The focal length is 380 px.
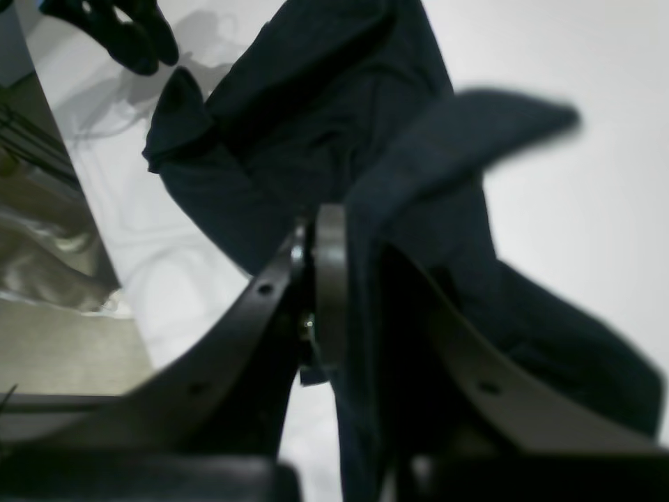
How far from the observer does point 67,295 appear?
3.103 feet

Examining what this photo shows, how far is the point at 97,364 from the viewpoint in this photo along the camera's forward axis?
3.686 ft

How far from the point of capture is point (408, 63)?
41.5cm

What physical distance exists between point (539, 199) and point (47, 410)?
1.512 ft

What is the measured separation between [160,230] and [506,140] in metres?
0.37

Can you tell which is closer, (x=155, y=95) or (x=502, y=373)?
(x=502, y=373)

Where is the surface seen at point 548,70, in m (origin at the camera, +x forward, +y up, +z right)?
(0.383, 0.183, 0.217)

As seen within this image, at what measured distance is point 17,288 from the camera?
0.84 m

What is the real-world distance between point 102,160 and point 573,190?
521 mm

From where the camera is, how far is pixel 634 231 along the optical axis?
1.047 ft

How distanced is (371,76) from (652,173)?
283mm

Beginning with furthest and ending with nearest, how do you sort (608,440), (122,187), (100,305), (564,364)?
(100,305), (122,187), (564,364), (608,440)

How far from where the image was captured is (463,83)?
1.313 feet

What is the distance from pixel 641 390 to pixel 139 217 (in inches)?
19.58

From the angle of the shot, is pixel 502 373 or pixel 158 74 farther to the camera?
pixel 158 74

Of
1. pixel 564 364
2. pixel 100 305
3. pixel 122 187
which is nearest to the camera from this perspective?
pixel 564 364

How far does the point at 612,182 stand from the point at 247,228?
33.8 cm

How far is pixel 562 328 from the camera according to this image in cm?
30.6

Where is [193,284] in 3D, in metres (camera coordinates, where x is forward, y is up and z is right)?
(0.393, -0.034, -0.144)

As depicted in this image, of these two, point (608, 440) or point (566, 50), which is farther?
point (566, 50)

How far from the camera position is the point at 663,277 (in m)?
0.30

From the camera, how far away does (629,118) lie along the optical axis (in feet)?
1.15

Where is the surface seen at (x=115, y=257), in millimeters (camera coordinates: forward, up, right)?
(422, -7, -241)
